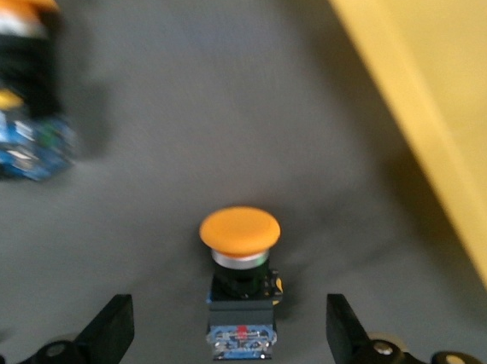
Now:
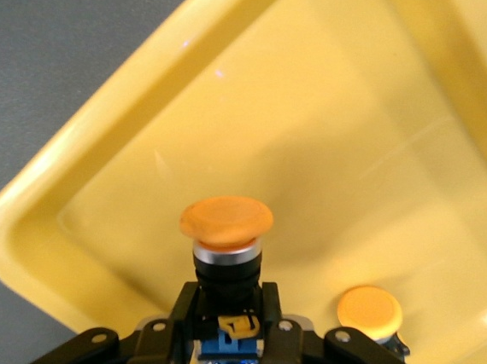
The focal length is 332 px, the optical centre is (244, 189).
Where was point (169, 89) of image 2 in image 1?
out of view
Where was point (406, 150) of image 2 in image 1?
out of view
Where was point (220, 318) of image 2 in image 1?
moved
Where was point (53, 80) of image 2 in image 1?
out of view
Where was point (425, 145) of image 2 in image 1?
out of view
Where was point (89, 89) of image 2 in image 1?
out of view
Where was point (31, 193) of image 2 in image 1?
out of view
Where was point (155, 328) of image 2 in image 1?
on the gripper
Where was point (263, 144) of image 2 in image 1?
out of view
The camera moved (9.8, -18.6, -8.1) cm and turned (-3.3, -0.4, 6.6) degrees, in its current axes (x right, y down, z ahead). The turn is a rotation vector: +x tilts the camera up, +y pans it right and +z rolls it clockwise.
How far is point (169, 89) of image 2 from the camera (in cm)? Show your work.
Same point in image 1: out of view, so can't triangulate
Depth by eye ≈ 16.3 cm
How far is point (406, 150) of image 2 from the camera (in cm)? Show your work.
Same point in image 1: out of view, so can't triangulate
Depth by eye ≈ 19.4 cm
